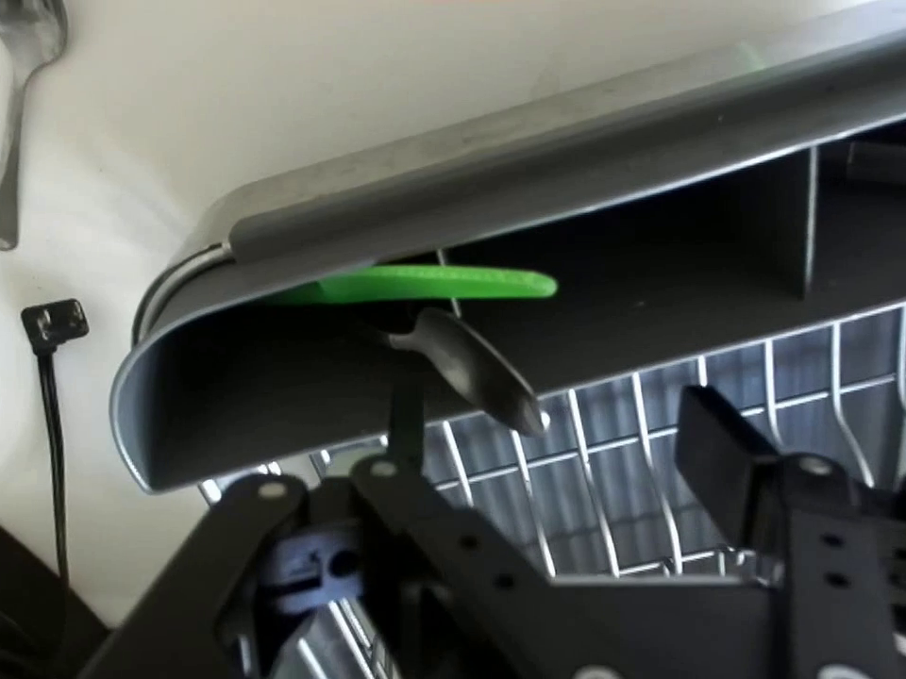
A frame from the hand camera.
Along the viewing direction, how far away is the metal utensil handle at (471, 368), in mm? approximately 180 millimetres
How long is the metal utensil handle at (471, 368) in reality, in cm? approximately 4.3 centimetres
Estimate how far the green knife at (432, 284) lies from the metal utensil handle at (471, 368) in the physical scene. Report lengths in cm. approximately 2.4 centimetres
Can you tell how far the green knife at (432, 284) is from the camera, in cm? approximately 17.8 centimetres
